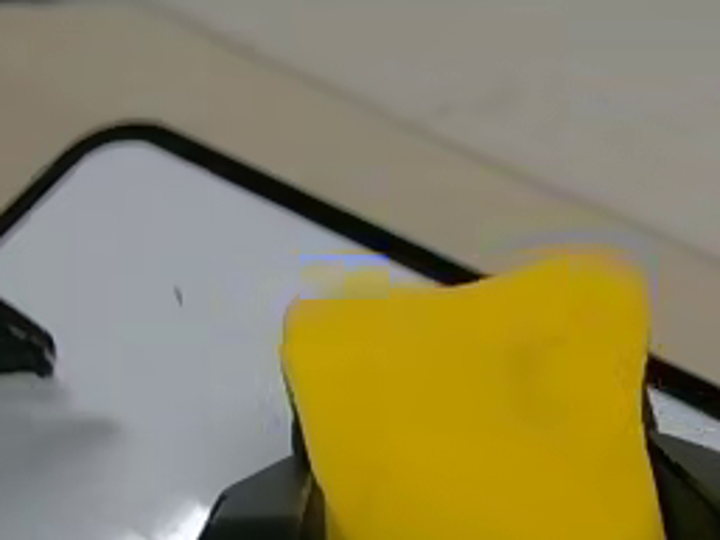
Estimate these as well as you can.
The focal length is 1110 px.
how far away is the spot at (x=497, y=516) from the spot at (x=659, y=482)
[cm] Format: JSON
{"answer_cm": 1.6}
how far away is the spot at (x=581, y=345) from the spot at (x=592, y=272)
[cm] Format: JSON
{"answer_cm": 0.8}
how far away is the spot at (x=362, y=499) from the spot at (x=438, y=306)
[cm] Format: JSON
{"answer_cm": 2.1}
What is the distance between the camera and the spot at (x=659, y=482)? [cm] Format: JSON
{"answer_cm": 9.5}
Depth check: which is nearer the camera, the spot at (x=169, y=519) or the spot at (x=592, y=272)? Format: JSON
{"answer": "spot at (x=592, y=272)"}
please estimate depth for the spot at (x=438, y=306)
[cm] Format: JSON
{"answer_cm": 10.3}
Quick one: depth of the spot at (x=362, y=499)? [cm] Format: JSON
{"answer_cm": 9.2}
